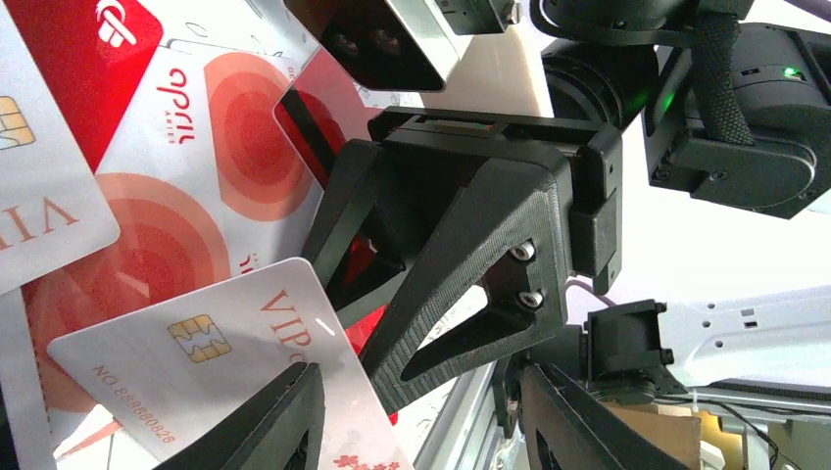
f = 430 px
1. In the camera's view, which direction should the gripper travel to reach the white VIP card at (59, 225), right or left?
Left.
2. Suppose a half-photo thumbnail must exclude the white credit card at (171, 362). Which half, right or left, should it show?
Right.
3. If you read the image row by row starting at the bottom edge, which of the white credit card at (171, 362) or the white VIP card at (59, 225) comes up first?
The white credit card.
